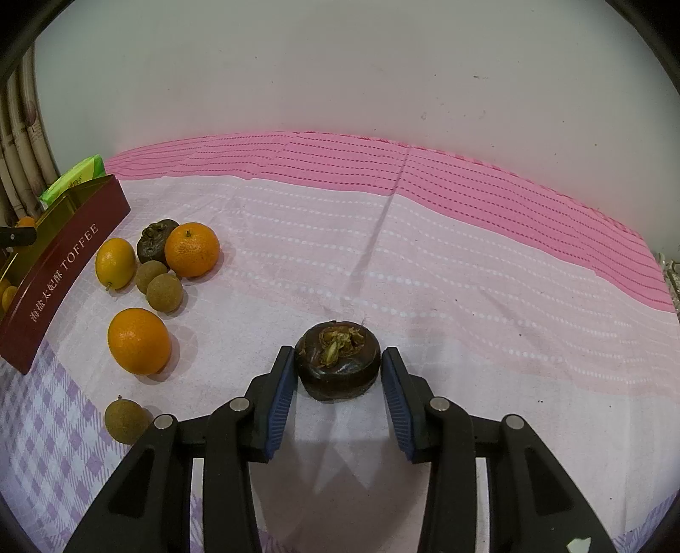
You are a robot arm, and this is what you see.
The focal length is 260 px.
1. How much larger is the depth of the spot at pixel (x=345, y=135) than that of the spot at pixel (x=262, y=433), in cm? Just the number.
24.8
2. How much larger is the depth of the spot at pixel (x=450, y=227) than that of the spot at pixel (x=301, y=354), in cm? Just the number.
8.8
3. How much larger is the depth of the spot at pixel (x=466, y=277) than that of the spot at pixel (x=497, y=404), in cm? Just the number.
5.5
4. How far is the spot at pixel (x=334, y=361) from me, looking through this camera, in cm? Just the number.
10.3
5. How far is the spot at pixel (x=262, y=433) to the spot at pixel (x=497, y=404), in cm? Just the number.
11.4
